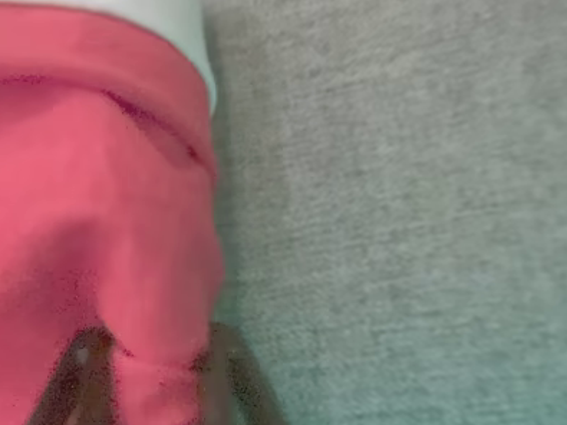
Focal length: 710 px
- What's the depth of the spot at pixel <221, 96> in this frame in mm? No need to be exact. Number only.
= 126
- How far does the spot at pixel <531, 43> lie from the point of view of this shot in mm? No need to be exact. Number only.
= 116
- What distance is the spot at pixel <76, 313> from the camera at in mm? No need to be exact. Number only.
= 93
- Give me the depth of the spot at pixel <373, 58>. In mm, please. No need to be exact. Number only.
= 122
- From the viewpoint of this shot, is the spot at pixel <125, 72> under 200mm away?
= Yes.
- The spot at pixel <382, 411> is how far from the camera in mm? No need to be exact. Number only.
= 99
